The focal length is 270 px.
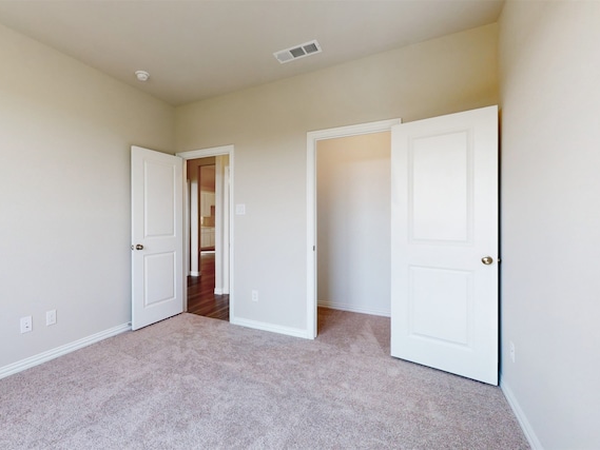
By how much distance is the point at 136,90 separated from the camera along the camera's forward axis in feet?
10.0

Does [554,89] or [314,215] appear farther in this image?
[314,215]

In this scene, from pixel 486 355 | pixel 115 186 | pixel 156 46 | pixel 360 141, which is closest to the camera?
pixel 486 355

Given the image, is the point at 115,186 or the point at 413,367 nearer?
the point at 413,367

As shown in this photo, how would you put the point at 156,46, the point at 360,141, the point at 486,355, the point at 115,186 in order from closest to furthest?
the point at 486,355 → the point at 156,46 → the point at 115,186 → the point at 360,141

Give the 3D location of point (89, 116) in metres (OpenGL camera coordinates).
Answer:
(-2.05, 1.05, -2.60)

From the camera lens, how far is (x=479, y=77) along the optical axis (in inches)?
85.5

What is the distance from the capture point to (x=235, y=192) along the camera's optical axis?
3.11 metres

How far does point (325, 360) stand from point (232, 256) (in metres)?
1.50

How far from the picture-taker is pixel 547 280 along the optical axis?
130 centimetres

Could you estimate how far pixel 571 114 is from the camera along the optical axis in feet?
3.62

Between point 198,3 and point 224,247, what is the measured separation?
124 inches

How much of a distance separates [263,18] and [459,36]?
156 cm

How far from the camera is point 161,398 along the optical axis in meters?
1.78

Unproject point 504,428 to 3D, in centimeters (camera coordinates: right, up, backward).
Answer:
(114, -114, -155)

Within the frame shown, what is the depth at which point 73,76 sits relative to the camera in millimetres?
2480

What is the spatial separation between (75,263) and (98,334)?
755mm

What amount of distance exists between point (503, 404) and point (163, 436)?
205 centimetres

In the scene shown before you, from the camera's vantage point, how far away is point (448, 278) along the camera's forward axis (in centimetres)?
209

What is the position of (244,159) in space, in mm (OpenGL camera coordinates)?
(-639, 739, -3070)

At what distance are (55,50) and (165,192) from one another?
5.08 ft

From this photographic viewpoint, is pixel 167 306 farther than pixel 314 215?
Yes

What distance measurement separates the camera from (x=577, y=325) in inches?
41.7
